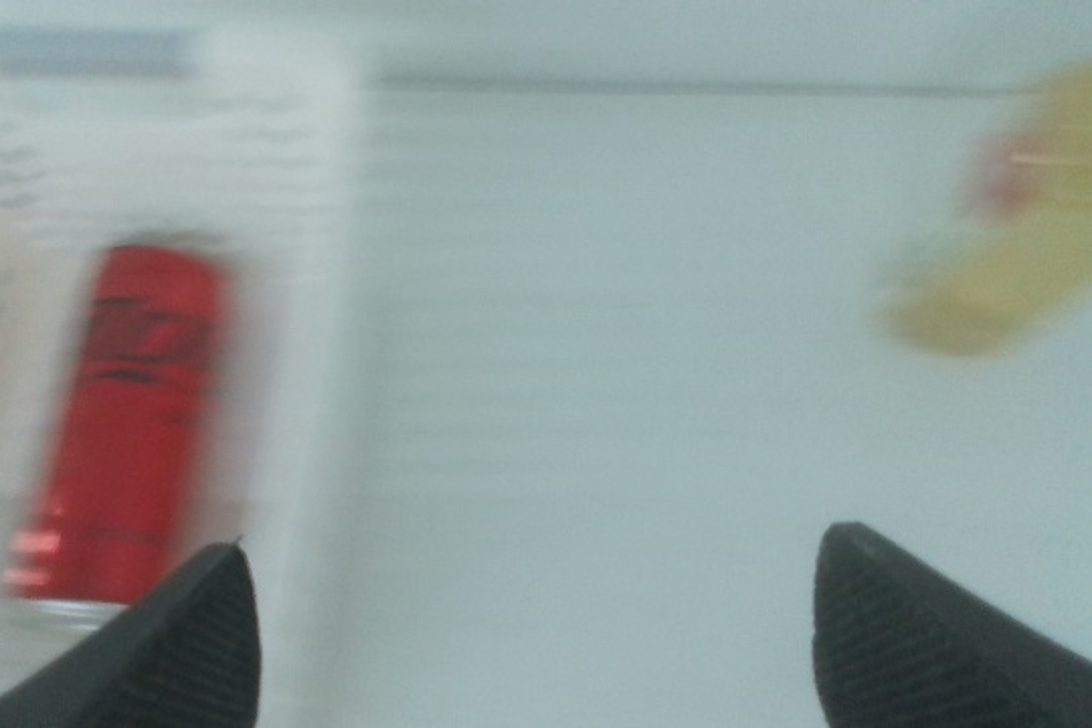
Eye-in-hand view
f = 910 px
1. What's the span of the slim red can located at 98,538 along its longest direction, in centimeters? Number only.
14.6
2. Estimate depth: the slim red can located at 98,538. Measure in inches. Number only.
12.9
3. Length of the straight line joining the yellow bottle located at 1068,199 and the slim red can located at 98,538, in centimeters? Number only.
35.4
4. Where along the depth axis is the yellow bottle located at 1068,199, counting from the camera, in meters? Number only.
0.307
